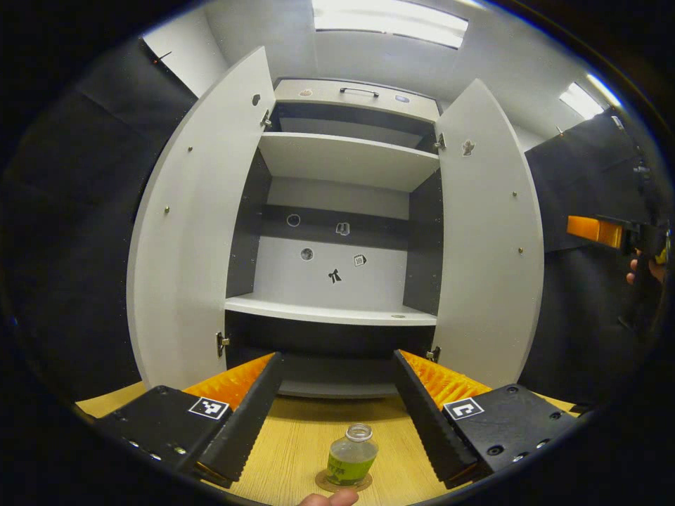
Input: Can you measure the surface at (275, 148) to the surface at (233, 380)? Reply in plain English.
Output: The estimated distance from the surface at (233, 380) to the surface at (275, 148) is 586 millimetres.
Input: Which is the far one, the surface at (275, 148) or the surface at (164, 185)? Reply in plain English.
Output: In this photo, of the surface at (275, 148) and the surface at (164, 185), the more distant one is the surface at (275, 148).
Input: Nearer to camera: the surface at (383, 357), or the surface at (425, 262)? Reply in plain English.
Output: Measured from the camera, the closer of the surface at (383, 357) and the surface at (425, 262) is the surface at (425, 262).
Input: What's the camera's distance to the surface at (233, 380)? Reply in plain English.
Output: The estimated depth of the surface at (233, 380) from the camera is 96 millimetres.
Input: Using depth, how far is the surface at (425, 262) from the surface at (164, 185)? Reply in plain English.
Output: Measured point to point, the surface at (425, 262) and the surface at (164, 185) are 564 millimetres apart.
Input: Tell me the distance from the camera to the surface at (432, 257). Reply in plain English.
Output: Measured from the camera, the surface at (432, 257) is 511 millimetres away.
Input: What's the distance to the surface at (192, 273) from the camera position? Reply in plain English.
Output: The surface at (192, 273) is at a depth of 271 millimetres.
